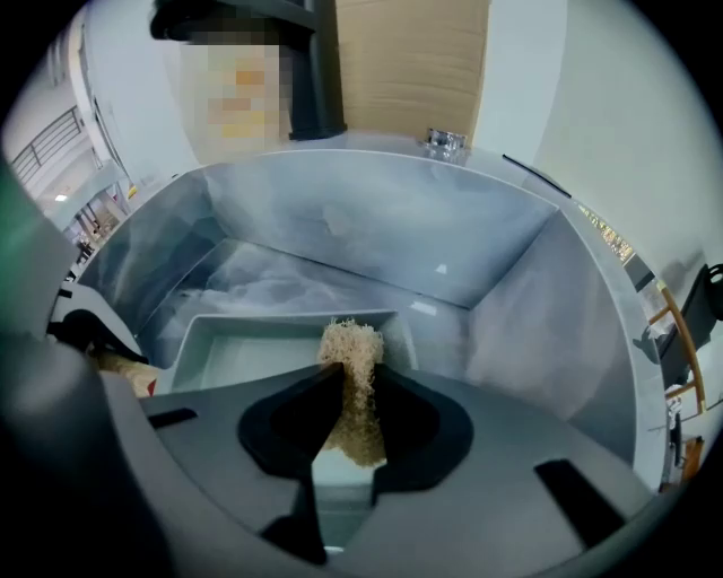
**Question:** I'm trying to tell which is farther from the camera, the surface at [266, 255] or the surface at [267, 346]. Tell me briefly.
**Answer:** The surface at [266, 255] is farther.

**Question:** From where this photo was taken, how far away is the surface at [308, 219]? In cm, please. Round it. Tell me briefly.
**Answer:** The camera is 16 cm from the surface at [308, 219].

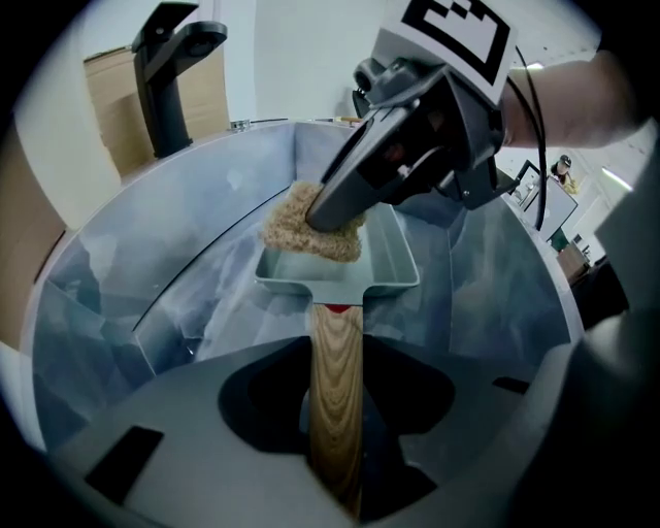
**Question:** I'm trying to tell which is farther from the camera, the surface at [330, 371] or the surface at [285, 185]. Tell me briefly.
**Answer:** The surface at [285, 185] is farther.

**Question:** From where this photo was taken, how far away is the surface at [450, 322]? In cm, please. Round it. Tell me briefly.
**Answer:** The camera is 15 cm from the surface at [450, 322].

